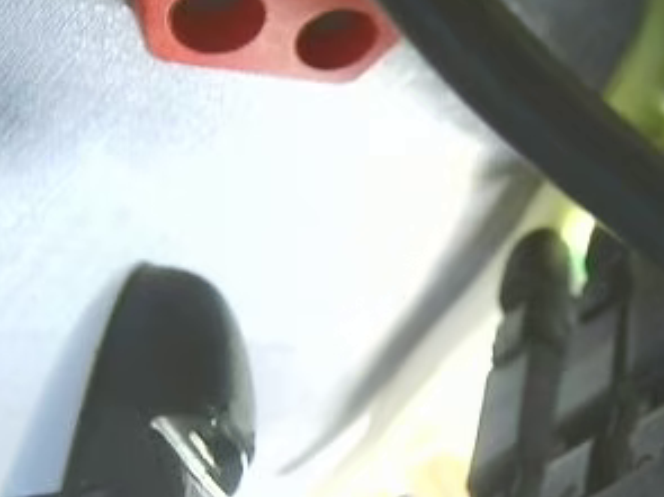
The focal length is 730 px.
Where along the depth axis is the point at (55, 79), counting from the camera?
125 millimeters

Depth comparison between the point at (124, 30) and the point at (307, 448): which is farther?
The point at (307, 448)

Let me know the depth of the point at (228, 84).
136 millimeters

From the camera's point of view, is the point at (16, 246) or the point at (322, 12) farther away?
The point at (16, 246)

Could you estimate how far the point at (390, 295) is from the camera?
237 millimeters

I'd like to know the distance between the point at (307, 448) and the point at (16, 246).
244 millimeters

